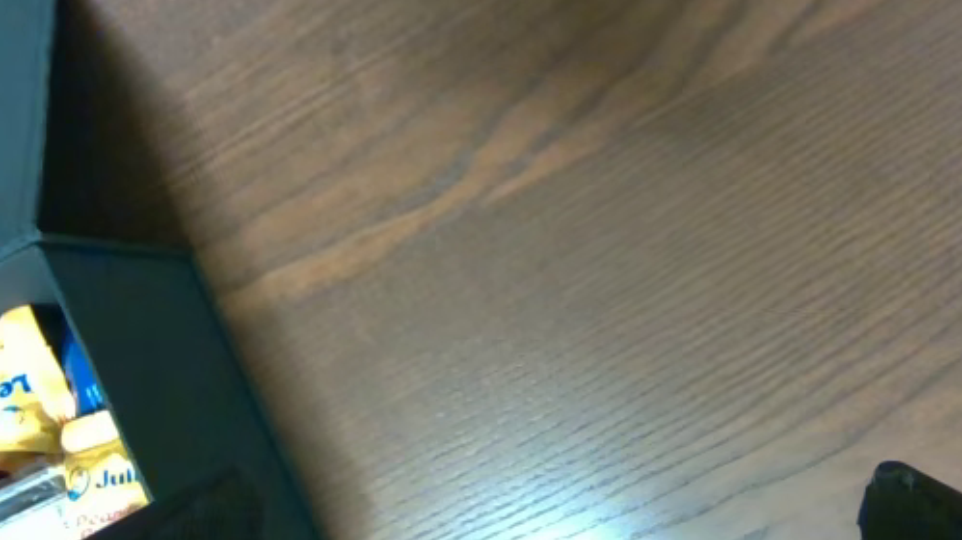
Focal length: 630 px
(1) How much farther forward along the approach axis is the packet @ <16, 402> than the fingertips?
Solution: 0.138 metres
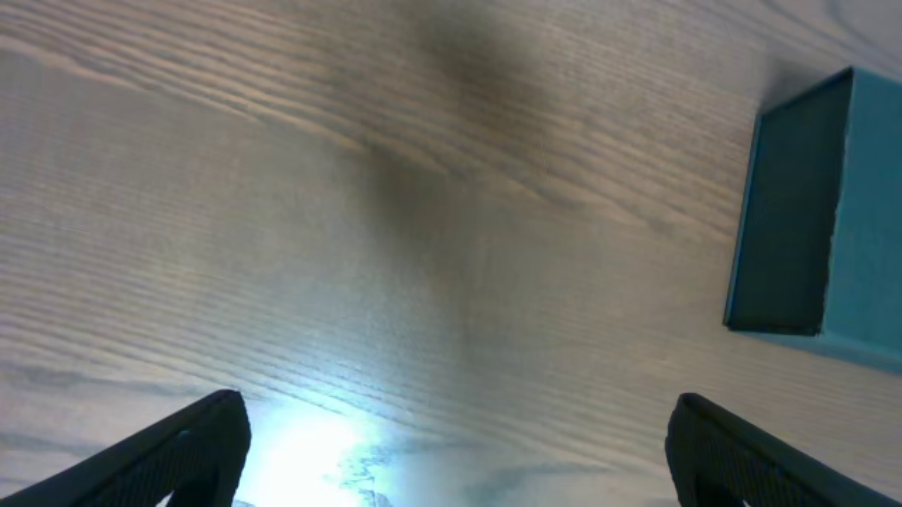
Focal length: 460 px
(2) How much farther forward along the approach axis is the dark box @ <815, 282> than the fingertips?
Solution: 0.183 metres
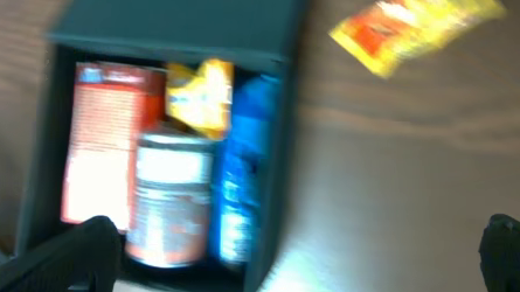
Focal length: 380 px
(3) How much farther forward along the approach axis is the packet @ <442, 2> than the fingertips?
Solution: 0.249 metres
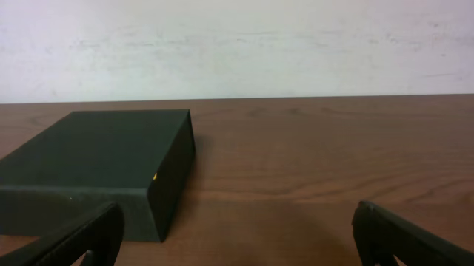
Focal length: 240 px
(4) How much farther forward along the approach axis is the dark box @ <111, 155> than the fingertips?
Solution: 0.175 metres
